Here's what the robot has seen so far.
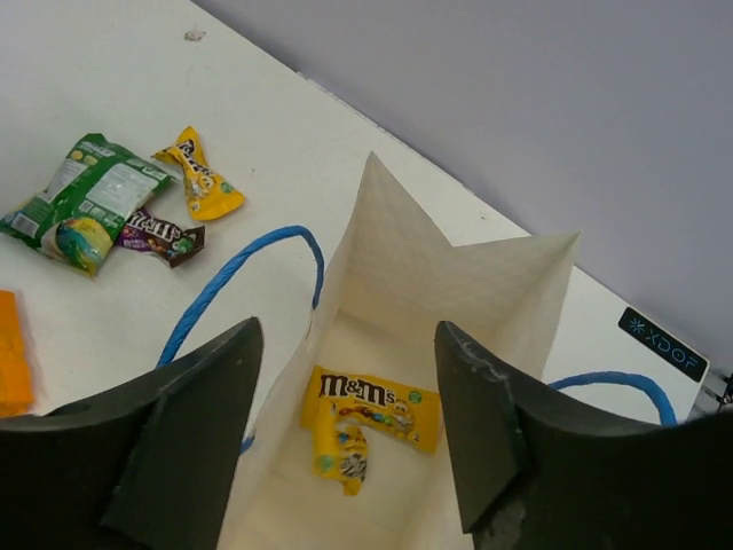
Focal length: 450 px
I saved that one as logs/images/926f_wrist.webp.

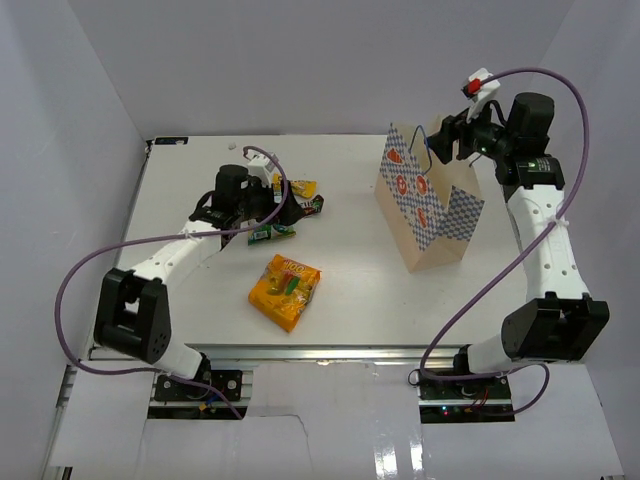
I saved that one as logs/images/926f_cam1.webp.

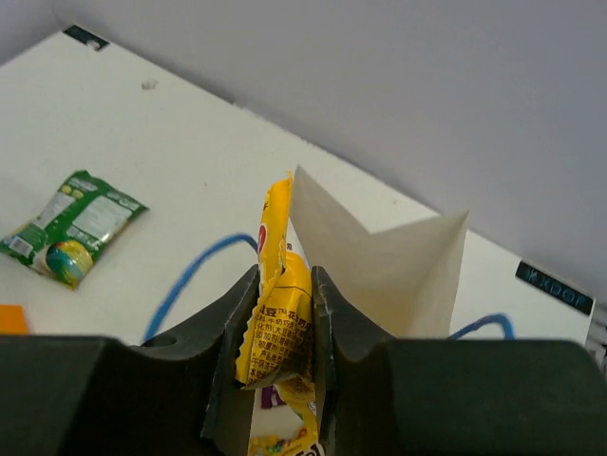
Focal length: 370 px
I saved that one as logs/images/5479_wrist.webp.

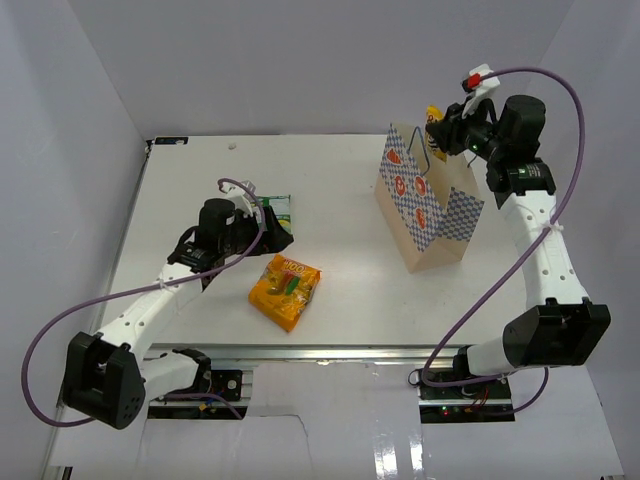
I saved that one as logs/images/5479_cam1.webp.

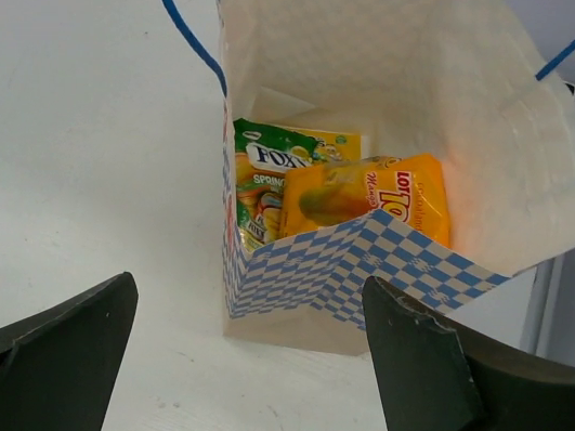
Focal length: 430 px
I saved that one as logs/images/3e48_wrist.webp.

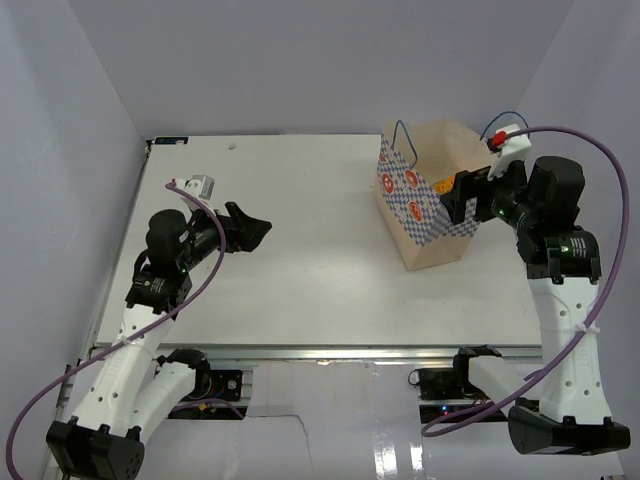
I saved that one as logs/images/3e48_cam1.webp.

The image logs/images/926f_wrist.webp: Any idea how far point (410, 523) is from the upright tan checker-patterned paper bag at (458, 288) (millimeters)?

239 mm

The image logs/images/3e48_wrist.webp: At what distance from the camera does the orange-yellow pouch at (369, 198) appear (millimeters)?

388 mm

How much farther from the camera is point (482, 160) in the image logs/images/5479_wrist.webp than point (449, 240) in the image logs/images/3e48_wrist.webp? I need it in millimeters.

109 mm

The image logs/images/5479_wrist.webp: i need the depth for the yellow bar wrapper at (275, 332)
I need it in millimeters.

101 mm

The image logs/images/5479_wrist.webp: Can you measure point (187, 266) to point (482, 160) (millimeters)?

429 mm

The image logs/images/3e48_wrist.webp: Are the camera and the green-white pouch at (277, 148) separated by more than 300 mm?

yes

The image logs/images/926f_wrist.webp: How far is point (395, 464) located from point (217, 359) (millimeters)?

375 mm

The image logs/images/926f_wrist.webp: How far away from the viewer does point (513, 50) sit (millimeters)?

438 mm

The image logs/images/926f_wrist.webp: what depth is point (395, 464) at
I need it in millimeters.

440 mm

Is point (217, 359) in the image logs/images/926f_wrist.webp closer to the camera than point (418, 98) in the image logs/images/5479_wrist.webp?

yes

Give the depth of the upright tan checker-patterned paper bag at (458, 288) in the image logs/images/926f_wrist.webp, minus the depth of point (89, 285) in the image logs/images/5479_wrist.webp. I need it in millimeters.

-177 mm

